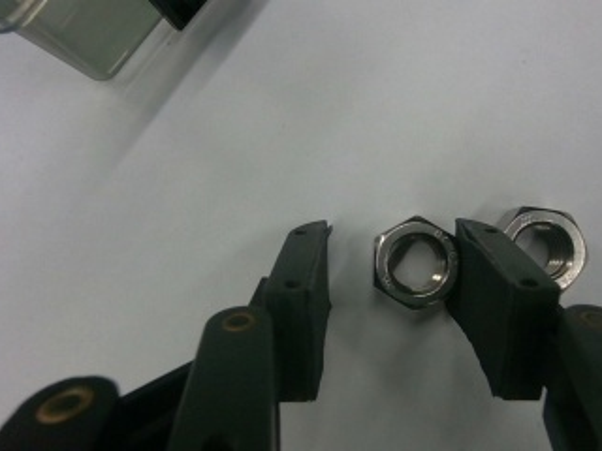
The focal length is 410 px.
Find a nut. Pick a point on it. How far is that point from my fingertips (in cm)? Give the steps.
Where the fingertips would meet: at (393, 252), depth ≈ 11.4 cm
Nut: at (416, 230), depth ≈ 8.9 cm
Ahead = object depth - fingertip depth = 8.9 - 11.4 = -2.5 cm
Right of the fingertips ≈ 0.3 cm
Down from the fingertips ≈ -0.6 cm
Total distance = √(ahead² + right² + down²) = √((-2.5)² + 0.3² + (-0.6)²) = 2.6 cm
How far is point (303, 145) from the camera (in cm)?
11.2
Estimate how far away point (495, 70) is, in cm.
11.2
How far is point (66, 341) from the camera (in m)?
0.110
